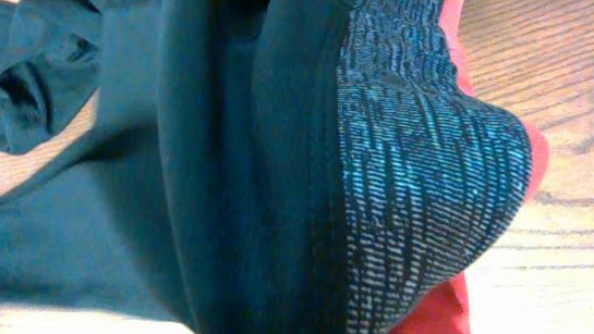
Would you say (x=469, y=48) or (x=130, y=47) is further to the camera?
(x=130, y=47)

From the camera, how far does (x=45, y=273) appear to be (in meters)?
0.370

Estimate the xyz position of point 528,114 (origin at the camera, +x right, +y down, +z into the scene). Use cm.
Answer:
(16.6, -3.8, 25.1)

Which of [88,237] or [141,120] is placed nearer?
[141,120]

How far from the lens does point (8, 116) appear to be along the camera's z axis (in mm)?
312

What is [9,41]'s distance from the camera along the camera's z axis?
301mm

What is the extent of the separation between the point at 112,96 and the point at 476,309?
0.358 meters

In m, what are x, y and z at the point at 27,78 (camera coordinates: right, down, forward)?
(-0.242, -0.079, 0.313)

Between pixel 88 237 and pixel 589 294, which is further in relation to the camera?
pixel 88 237

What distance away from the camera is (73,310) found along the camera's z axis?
37.7cm

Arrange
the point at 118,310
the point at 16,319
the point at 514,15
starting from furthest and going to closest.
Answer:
the point at 16,319 > the point at 118,310 > the point at 514,15

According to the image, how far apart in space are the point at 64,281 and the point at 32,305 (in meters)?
0.063

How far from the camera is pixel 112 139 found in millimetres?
322

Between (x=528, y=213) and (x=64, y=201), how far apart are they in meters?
0.408

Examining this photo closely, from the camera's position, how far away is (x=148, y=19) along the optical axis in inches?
11.16

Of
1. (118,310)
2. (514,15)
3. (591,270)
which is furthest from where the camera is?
(118,310)

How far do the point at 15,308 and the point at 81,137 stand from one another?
8.86 inches

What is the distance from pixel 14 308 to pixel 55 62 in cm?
28.3

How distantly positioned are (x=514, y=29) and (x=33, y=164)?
1.447 ft

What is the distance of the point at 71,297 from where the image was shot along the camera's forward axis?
0.371 metres

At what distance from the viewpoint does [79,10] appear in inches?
11.49

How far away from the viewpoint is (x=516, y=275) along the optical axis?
276 mm

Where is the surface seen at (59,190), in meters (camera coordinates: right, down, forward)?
(-0.232, 0.023, 0.344)
